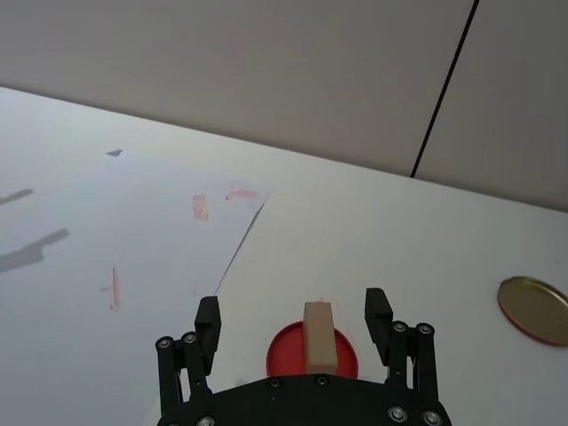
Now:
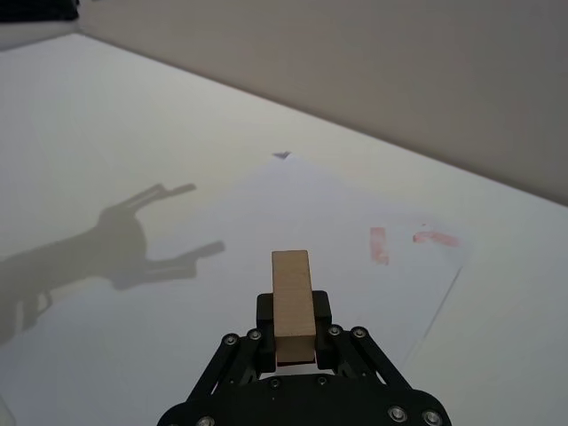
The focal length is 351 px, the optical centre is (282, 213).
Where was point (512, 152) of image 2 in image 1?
[290, 126]
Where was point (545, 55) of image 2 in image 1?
[286, 57]
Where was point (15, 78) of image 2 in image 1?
out of view
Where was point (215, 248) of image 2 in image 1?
[59, 235]
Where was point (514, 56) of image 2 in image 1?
[269, 58]
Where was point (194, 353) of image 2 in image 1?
[50, 313]
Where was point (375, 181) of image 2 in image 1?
[196, 162]
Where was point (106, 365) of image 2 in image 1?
out of view
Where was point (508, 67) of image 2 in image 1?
[268, 66]
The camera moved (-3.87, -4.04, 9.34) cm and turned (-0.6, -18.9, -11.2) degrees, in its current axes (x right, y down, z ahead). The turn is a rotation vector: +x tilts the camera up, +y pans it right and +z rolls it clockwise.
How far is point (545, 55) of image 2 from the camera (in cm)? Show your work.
Same point in image 1: (286, 57)
Lens distortion: small
Corrected for the turn = (286, 57) rotated by (0.6, 18.9, 11.2) degrees = (441, 56)
Disparity in x = 441 - 545 = -104 px
Pixels from centre = 441 - 282 = 159 px
Depth = (focal length × move right - pixels from centre × move ahead) / disparity = (351 × (-3.87) - 159 × 9.34) / (-104) = (-1358.37 - 1485.06) / (-104) = -2843.43 / (-104) = 27.3 cm
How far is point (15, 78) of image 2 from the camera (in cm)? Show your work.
Same point in image 1: out of view, so can't triangulate
Depth ≈ 53.0 cm
